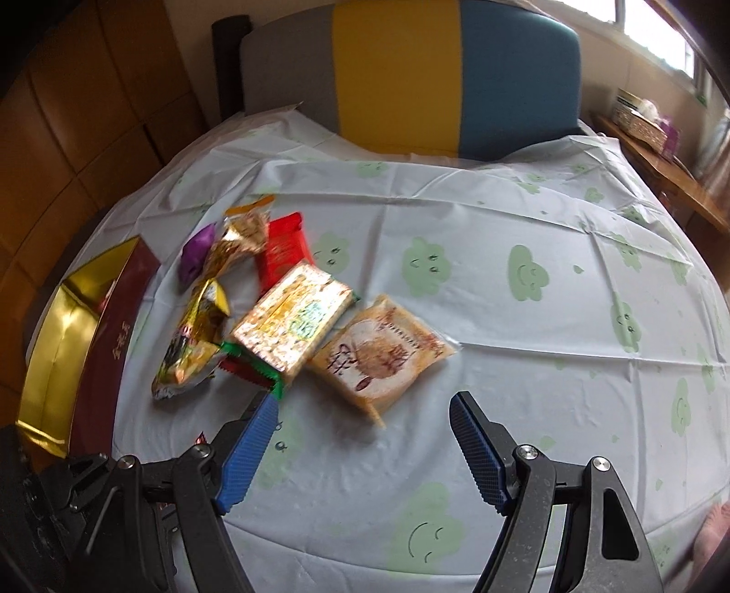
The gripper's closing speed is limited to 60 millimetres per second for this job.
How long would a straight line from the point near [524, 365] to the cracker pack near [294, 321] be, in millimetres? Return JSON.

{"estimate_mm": 169}

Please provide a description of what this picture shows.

Two black gripper fingers with blue pads reach over a pale cloth with green smiling shapes, on which several wrapped snacks lie beside an open box with a gold interior.

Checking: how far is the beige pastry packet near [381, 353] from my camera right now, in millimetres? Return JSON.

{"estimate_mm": 177}

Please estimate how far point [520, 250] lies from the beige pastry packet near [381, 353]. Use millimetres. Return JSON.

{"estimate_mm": 180}

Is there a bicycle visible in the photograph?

No, there is no bicycle visible.

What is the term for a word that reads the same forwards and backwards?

Such a word is called a palindrome.

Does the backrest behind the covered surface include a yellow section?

Yes, it does.

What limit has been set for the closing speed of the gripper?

60 millimetres per second.

